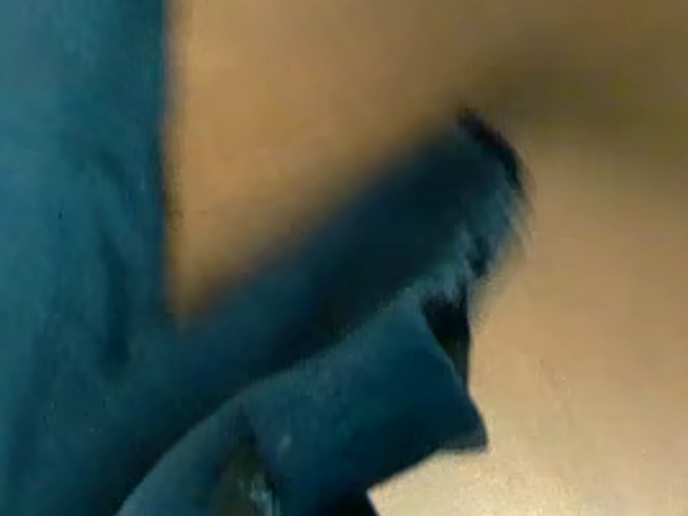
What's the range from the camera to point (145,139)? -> 38.5 cm.
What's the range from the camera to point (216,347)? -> 35.8 cm.
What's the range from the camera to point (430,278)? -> 33.7 cm.
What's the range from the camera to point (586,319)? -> 32.5 cm.
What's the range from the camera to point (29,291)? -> 38.9 cm.
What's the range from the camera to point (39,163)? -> 39.8 cm.
